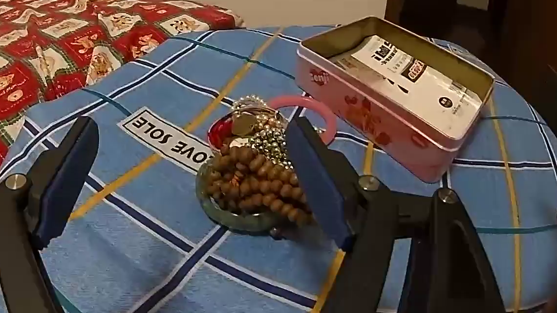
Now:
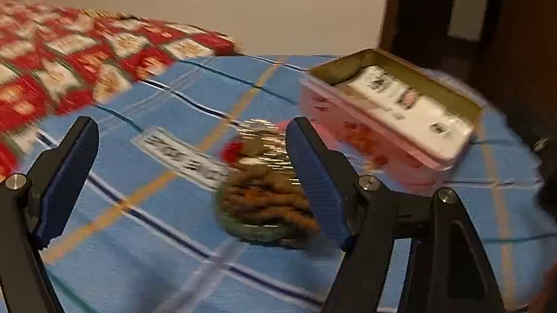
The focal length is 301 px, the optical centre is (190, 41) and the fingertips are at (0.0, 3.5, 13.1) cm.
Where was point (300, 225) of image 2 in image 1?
[289, 216]
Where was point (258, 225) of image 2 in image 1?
[242, 213]
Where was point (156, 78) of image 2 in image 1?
[147, 57]
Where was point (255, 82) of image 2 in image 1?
[250, 56]
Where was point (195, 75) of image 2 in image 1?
[188, 52]
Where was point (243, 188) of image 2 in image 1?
[228, 173]
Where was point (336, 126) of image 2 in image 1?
[336, 101]
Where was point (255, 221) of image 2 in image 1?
[239, 209]
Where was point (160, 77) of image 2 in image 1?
[152, 56]
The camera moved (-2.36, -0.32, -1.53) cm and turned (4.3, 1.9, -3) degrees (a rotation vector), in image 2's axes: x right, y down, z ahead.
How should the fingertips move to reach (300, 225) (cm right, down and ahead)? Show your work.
Same point in image 1: (289, 216)
Lens distortion: too large to triangulate
Depth: about 15.1 cm
Right of the camera: about 6.7 cm
Down from the camera: about 11.4 cm
Offset = (right, down, depth) - fingertips = (6.7, 11.4, 15.1) - (0.0, 3.5, 13.1) = (6.7, 7.9, 2.0) cm
If I closed now, would that point be between the fingertips? no
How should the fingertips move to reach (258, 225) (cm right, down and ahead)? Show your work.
Same point in image 1: (242, 213)
Lens distortion: too large to triangulate
Depth: about 16.7 cm
Right of the camera: about 4.4 cm
Down from the camera: about 12.0 cm
Offset = (right, down, depth) - fingertips = (4.4, 12.0, 16.7) - (0.0, 3.5, 13.1) = (4.4, 8.5, 3.6) cm
If I closed now, would that point be between the fingertips? no
